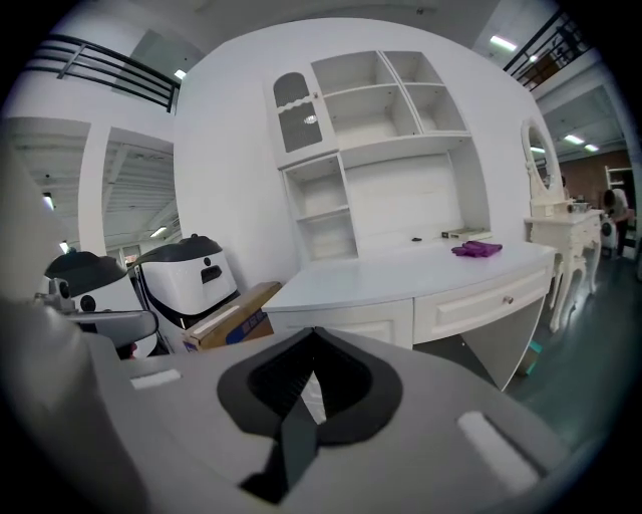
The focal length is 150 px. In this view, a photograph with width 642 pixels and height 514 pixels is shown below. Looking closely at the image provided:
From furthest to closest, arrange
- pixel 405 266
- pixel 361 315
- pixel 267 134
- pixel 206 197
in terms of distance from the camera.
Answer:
1. pixel 206 197
2. pixel 267 134
3. pixel 405 266
4. pixel 361 315

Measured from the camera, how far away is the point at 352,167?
2.631 ft

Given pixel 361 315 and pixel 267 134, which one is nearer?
pixel 361 315

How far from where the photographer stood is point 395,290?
1.075ft

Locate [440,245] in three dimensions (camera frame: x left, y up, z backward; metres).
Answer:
(-0.561, 0.045, -0.584)

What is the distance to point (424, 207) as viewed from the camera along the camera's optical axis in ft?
2.467

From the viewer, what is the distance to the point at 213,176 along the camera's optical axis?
0.992 meters

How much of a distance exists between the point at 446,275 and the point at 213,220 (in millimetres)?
1433

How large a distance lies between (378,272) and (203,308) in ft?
2.809

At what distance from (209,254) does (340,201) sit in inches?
33.44

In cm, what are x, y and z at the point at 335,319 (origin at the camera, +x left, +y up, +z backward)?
(-4.1, -15.8, -35.2)

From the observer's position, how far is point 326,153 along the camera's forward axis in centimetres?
58.9

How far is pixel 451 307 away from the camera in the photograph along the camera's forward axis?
0.286 meters

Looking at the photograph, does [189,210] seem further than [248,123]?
Yes

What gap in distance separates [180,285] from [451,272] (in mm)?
1075

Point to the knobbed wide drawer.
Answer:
(502, 298)

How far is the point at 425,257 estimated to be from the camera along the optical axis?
488mm

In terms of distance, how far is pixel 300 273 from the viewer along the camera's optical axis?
26.63 inches
